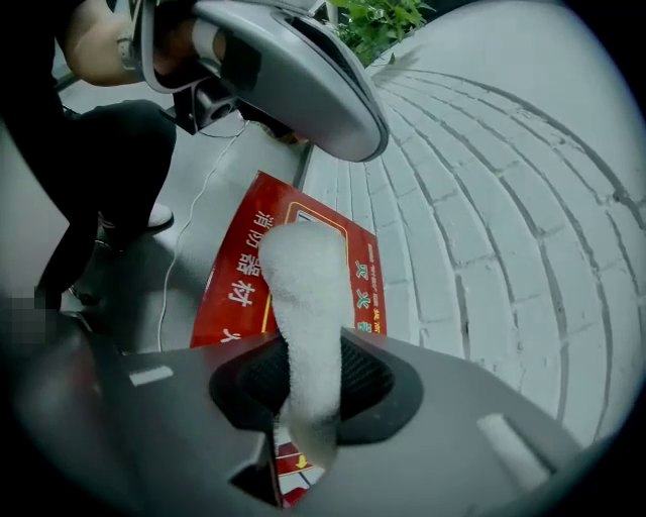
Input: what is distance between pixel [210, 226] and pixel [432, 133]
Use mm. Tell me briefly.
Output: About 897 mm, straight-line.
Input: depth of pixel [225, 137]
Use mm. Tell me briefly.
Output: Somewhere near 910 mm.
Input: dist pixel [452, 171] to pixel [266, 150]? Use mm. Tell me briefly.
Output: approx 1291 mm
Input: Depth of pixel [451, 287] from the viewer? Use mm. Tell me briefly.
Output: Around 179 mm.
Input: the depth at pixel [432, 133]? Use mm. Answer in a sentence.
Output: That's 290 mm.
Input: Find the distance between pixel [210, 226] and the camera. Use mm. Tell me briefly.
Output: Somewhere near 633 mm.
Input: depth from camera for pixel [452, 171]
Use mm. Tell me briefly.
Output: Somewhere near 227 mm.
